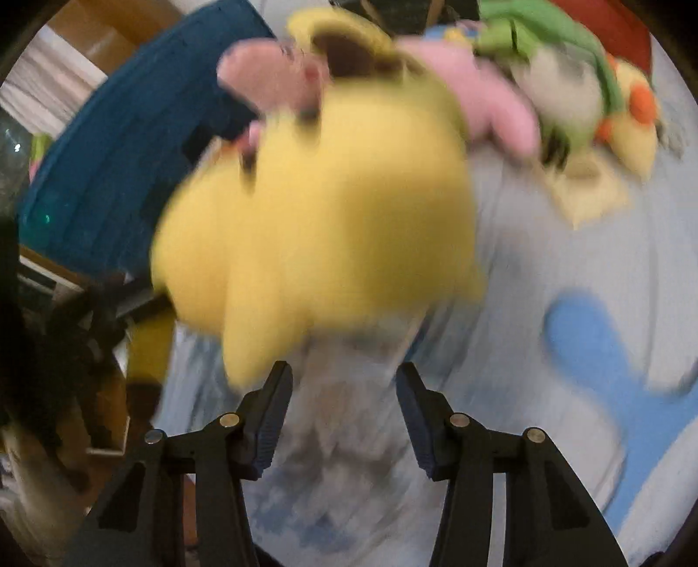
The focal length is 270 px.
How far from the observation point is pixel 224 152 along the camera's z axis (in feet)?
1.13

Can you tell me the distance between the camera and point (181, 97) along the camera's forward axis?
273mm

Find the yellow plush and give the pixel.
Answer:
(314, 209)

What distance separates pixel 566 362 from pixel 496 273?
0.310ft

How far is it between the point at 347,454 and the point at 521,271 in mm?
210

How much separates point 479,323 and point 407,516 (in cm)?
16.6

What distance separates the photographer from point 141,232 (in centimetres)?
31.4

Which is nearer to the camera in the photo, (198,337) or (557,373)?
(557,373)

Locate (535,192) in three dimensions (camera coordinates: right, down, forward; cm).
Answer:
(18.5, -10.2, 19.6)

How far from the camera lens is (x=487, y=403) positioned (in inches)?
6.59

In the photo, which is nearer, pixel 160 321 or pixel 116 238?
pixel 160 321

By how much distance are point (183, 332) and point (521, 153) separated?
0.47 m

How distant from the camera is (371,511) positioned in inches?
6.67

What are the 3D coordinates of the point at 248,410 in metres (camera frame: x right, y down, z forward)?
(-0.034, 0.040, 0.085)

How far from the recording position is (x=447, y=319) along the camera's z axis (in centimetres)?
20.3

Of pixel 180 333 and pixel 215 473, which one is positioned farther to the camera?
pixel 180 333

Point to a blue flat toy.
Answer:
(601, 357)

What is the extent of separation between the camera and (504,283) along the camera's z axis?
191 mm

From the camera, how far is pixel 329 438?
208 millimetres
